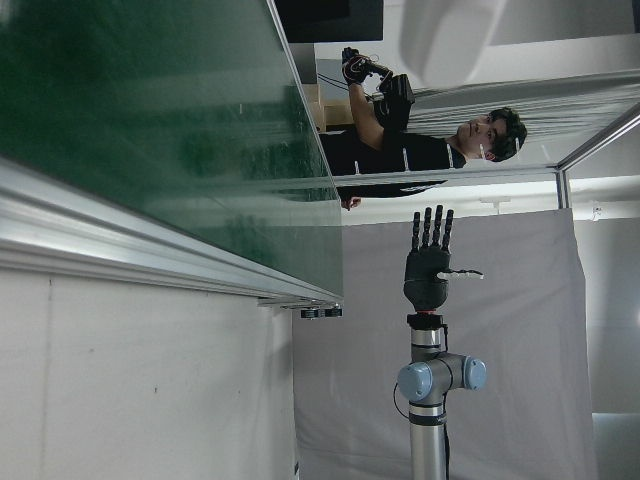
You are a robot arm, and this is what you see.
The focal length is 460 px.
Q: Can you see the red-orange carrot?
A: no
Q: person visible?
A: yes
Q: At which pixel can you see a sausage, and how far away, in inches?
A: no sausage visible
